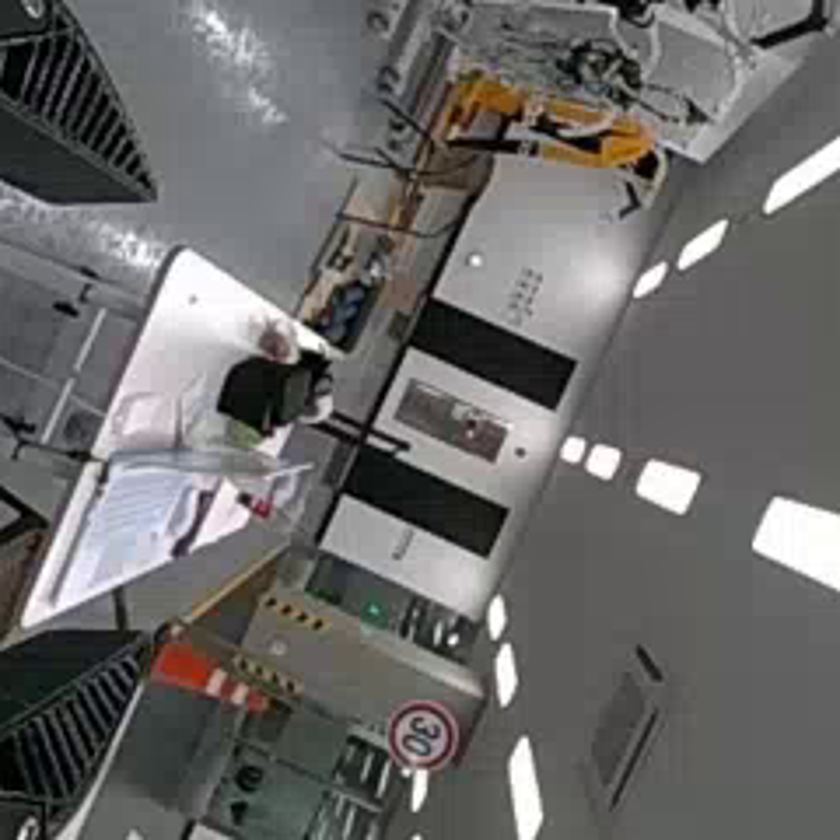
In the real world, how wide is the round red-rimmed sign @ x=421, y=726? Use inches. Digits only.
17.4
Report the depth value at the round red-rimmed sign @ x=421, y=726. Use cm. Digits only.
503.5
